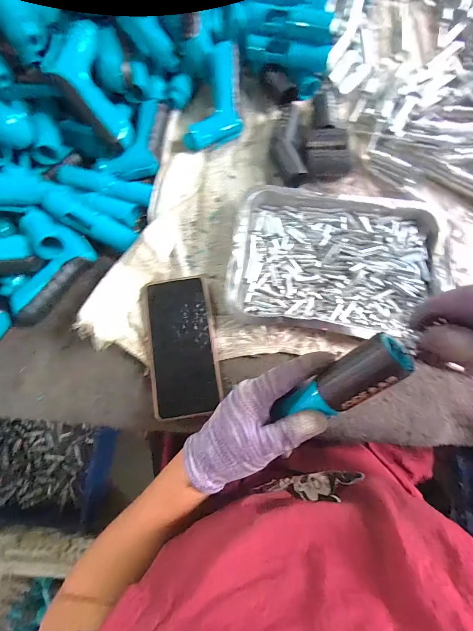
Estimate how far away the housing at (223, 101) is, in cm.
41.5
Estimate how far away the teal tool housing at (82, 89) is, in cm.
36.5
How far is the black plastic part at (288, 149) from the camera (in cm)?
41.3
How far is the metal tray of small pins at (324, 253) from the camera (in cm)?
36.1
